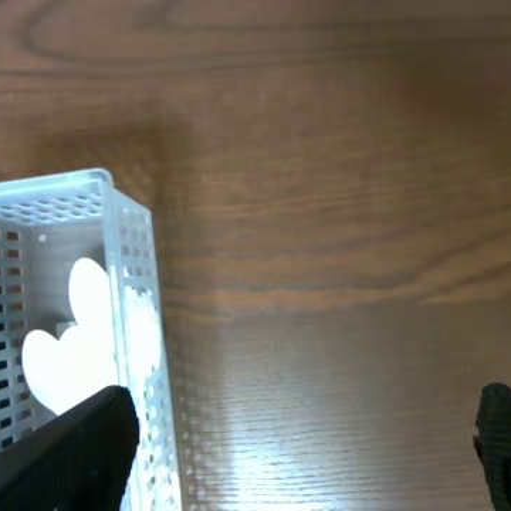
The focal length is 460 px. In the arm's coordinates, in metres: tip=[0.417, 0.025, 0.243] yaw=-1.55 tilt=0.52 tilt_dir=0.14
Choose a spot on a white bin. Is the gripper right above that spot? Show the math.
White bin: pixel (33, 342)
Going straight down, the gripper lands at: (323, 330)
Error right in the picture ≈ -0.213 m
Error up in the picture ≈ -0.011 m
Picture right, in the arm's axes = (cos(yaw), sin(yaw)) = (cos(-1.55), sin(-1.55)) = (0.021, -1.000)
Picture up, in the arm's axes = (-sin(yaw), cos(yaw)) = (1.000, 0.021)
Move = error right · picture right + error up · picture up = -0.213 · (0.021, -1.000) + (-0.011) · (1.000, 0.021) = (-0.015, 0.213) m
New position = tip + move = (0.417, 0.025) + (-0.015, 0.213) = (0.402, 0.238) m
Distance to move = √((-0.015)² + 0.213²) = 0.214 m
Lined up (within 0.02 m)? 0.214 ≥ 0.02, so no
